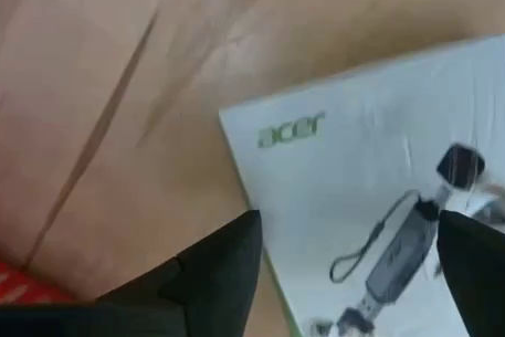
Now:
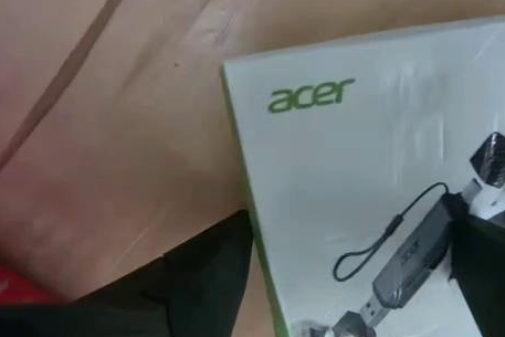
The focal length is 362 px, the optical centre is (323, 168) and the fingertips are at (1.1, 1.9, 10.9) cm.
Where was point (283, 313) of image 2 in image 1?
[292, 312]
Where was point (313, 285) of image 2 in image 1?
[315, 287]
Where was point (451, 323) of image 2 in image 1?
[439, 314]
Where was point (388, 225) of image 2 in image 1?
[372, 231]
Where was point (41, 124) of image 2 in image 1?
[83, 175]
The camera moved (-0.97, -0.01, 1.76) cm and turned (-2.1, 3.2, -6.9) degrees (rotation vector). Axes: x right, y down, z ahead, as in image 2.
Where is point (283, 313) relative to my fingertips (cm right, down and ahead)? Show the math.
Match in image 1: (292, 312)
Lens distortion: small
Corrected for the turn = (292, 312) rotated by (2.1, -3.2, 6.9) degrees = (256, 292)
Shift in x = 256 - 283 = -27 px
Pixels from centre = 256 - 323 = -67 px
Depth = (focal length · move right - pixels from centre · move ahead) / shift = (362 · (-0.97) - (-67) · 1.76) / (-27) = (-351.14 - (-117.92)) / (-27) = -233.22 / (-27) = 8.6 cm
Right of the camera = (x - centre x) · depth / focal length = (283 - 323) · 8.6 / 362 = -1.0 cm
Down from the camera = (y - centre y) · depth / focal length = (313 - 168) · 8.6 / 362 = 3.4 cm
Offset = (right, down, depth) - fingertips = (-1.0, 3.4, 8.6) - (1.1, 1.9, 10.9) = (-2.1, 1.5, -2.3) cm
If I closed now, would that point be between the fingertips? maybe
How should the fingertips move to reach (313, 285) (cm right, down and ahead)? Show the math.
Match in image 1: (315, 287)
Lens distortion: small
Corrected for the turn = (315, 287) rotated by (2.1, -3.2, 6.9) degrees = (282, 270)
Shift in x = 282 - 313 = -31 px
Pixels from centre = 282 - 323 = -41 px
Depth = (focal length · move right - pixels from centre · move ahead) / shift = (362 · (-0.97) - (-41) · 1.76) / (-31) = (-351.14 - (-72.16)) / (-31) = -278.98 / (-31) = 9.0 cm
Right of the camera = (x - centre x) · depth / focal length = (313 - 323) · 9.0 / 362 = -0.2 cm
Down from the camera = (y - centre y) · depth / focal length = (285 - 168) · 9.0 / 362 = 2.9 cm
Offset = (right, down, depth) - fingertips = (-0.2, 2.9, 9.0) - (1.1, 1.9, 10.9) = (-1.3, 1.0, -1.9) cm
If I closed now, would that point be between the fingertips? yes
